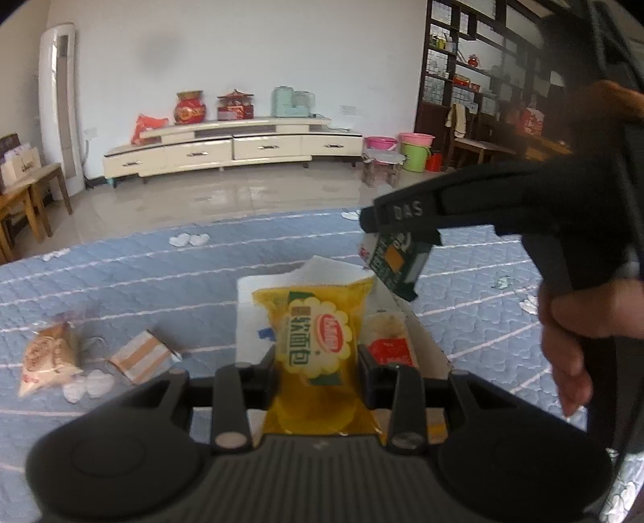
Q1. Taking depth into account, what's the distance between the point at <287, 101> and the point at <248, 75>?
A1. Approximately 0.44 m.

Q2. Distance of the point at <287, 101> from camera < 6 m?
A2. Yes

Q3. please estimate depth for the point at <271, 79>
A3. Looks like 2.23 m.

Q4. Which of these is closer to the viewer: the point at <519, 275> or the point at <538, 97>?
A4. The point at <519, 275> is nearer.

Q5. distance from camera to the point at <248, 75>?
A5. About 2.14 m.

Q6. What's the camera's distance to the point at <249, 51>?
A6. It's 2.01 m away.

